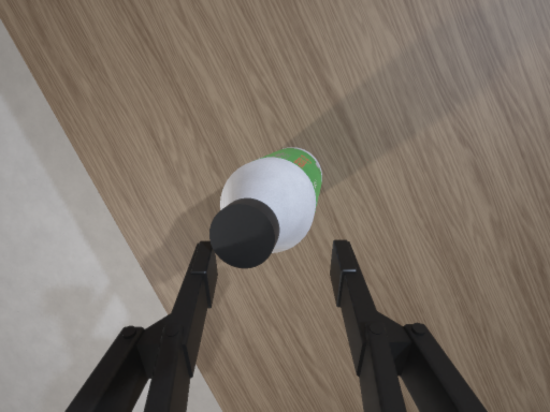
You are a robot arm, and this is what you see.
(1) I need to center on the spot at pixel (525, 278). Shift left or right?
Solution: Relative to my fingers, the spot at pixel (525, 278) is on my right.
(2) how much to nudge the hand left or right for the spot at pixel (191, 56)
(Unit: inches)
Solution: Measured left/right from the fingertips, the spot at pixel (191, 56) sits 3.0 inches left.
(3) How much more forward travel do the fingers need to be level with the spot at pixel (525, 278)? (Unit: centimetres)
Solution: Ignoring sideways offset, the spot at pixel (525, 278) is ahead of the fingertips along the tool axis by 9.7 centimetres.
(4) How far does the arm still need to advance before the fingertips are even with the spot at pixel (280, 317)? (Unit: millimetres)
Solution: Depth-wise, along the approach, the spot at pixel (280, 317) lies in front of the fingers by 115 millimetres.
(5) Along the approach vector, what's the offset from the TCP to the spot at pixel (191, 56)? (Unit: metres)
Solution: The spot at pixel (191, 56) lies ahead of the gripper tips, along the gripper axis, by 0.212 metres.
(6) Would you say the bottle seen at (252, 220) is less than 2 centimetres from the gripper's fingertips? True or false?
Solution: False
